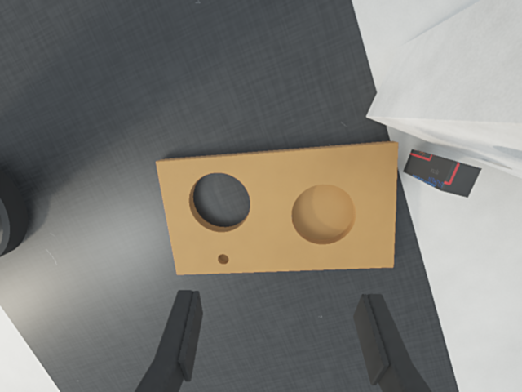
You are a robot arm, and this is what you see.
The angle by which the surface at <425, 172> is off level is 90 degrees.
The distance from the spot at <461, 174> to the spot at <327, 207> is 8.9 cm.
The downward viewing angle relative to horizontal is 73 degrees.
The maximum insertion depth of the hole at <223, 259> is 0.5 cm.
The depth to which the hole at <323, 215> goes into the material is 0.9 cm.
